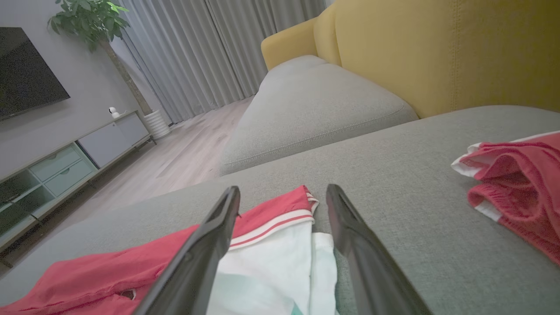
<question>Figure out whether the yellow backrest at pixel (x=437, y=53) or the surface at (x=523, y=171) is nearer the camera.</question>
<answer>The surface at (x=523, y=171).</answer>
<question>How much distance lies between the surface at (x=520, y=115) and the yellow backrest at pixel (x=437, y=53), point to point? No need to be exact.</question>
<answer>Around 0.21 m.</answer>
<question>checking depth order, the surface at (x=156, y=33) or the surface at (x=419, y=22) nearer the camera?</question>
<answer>The surface at (x=419, y=22).</answer>
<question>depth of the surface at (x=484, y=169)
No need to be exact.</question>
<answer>Around 0.18 m.</answer>
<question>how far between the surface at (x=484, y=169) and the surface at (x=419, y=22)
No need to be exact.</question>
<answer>Around 0.44 m.</answer>
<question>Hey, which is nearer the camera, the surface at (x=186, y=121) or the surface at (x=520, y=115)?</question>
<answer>The surface at (x=520, y=115).</answer>
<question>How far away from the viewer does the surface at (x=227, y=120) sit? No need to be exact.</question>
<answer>Around 2.59 m.</answer>
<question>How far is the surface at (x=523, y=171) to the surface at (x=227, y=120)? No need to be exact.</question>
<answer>Around 2.66 m.</answer>
